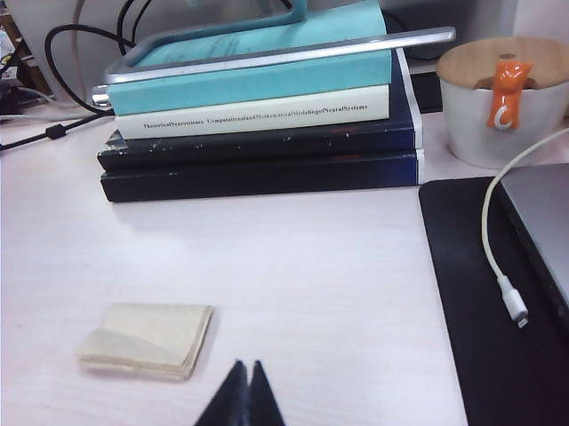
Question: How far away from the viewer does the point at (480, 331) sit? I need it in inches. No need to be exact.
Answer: 9 inches

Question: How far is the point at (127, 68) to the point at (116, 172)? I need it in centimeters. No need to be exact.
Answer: 10 centimeters

